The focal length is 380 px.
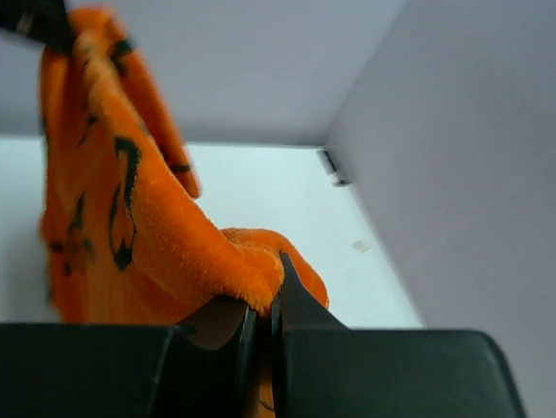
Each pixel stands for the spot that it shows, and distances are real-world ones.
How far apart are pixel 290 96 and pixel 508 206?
1.495 ft

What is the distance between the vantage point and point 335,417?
0.029 metres

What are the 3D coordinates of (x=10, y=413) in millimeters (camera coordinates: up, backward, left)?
(-16, -30, 21)

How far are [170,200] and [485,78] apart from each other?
59.3 centimetres

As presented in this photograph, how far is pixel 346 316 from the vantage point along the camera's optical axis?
626mm

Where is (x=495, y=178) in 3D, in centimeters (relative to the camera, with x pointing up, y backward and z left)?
(4.6, -55.5, -32.7)

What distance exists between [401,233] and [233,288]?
2.190ft

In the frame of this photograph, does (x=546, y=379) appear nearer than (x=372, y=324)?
Yes

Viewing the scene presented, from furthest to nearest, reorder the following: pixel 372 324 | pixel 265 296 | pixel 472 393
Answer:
pixel 372 324 → pixel 265 296 → pixel 472 393

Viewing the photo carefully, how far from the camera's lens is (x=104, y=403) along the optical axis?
30 mm

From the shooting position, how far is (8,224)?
51.9 centimetres

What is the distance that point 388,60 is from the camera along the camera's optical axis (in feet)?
2.407

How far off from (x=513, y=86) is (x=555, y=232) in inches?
8.36

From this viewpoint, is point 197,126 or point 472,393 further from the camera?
point 197,126

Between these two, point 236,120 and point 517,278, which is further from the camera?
point 236,120

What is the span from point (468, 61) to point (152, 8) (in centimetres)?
48.9

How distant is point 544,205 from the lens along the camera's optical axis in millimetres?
497

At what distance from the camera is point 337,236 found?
2.407 ft

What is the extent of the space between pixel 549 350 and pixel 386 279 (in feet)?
0.915

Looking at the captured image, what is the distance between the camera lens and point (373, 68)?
0.770m

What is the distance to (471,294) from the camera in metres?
0.593

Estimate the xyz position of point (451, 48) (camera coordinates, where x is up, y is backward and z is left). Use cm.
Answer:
(26.3, -61.3, -28.5)

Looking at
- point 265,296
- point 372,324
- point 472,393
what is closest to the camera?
point 472,393
